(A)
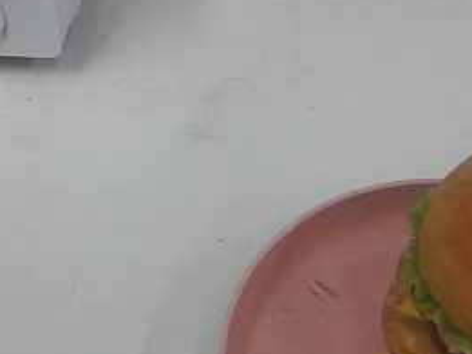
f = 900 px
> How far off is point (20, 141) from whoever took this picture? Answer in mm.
498 mm
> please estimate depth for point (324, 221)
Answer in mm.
433 mm
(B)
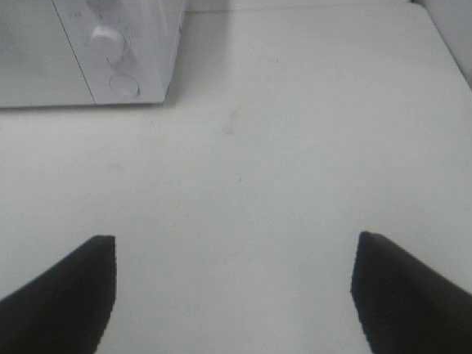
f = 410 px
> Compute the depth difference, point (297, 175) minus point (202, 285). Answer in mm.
71 mm
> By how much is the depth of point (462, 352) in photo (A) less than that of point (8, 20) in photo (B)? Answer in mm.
95 mm
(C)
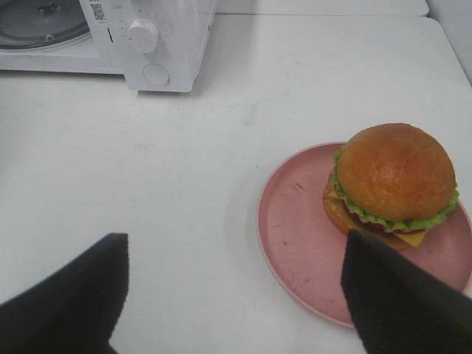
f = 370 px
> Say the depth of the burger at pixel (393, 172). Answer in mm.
316 mm
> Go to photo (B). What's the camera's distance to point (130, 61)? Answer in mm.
475 mm
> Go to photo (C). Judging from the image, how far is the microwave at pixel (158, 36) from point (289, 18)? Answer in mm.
304 mm
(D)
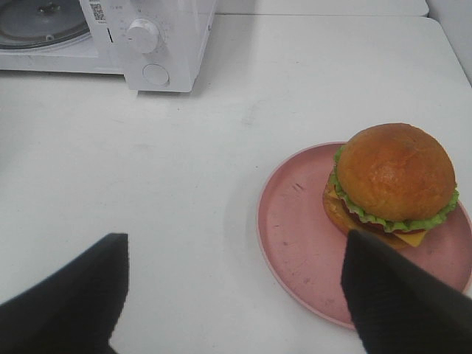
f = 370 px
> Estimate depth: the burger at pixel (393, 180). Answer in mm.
316 mm
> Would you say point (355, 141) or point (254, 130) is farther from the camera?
point (254, 130)
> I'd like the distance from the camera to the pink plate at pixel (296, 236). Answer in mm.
390 mm
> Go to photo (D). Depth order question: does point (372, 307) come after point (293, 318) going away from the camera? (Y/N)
N
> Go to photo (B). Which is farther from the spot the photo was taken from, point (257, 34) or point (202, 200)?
point (257, 34)
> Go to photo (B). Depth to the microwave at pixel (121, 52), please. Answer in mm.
447 mm
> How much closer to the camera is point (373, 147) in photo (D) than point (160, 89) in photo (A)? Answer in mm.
198 mm
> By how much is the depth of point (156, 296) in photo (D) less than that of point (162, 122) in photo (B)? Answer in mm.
166 mm
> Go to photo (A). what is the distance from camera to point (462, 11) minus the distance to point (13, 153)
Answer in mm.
90 mm
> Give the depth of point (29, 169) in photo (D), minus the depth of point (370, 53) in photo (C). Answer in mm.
-128 mm
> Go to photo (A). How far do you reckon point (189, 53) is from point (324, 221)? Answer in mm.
168 mm
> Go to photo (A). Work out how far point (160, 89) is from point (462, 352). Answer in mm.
253 mm
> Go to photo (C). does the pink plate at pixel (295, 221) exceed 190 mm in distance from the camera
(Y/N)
Y
